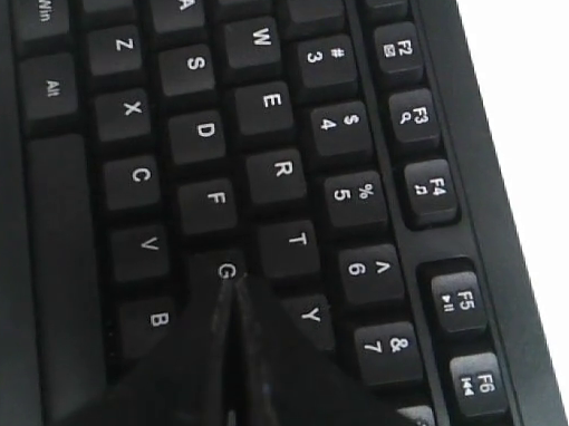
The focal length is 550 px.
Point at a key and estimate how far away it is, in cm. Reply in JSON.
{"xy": [386, 347], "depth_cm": 13.1}
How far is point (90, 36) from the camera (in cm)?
15.4
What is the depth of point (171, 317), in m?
0.137
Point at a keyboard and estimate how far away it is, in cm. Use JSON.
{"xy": [257, 109], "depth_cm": 14.6}
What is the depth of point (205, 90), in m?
0.148
